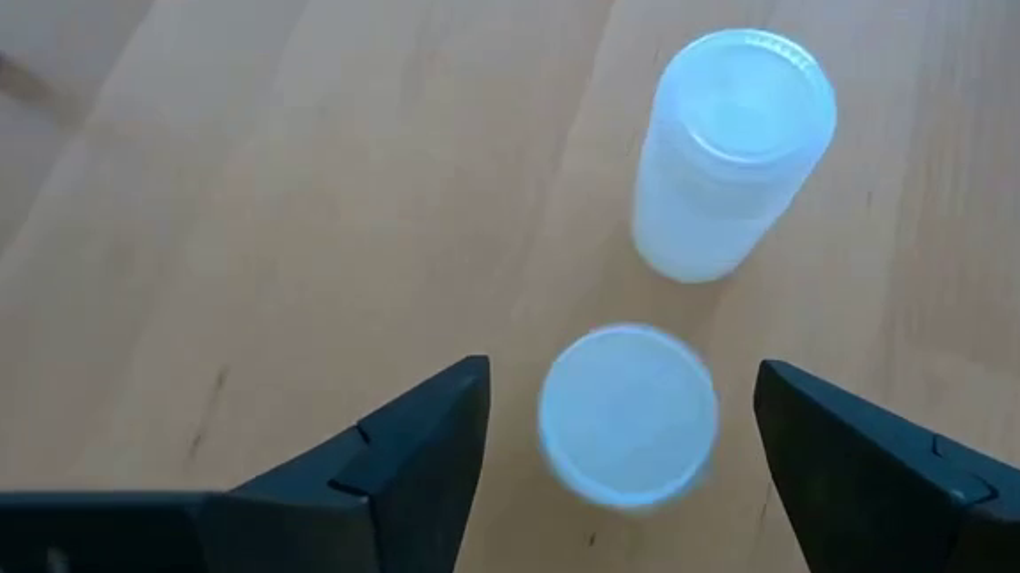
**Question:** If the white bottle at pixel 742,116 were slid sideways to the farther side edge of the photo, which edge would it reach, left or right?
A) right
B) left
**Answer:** B)

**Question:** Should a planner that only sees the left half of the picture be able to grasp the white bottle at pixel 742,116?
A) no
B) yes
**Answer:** A)

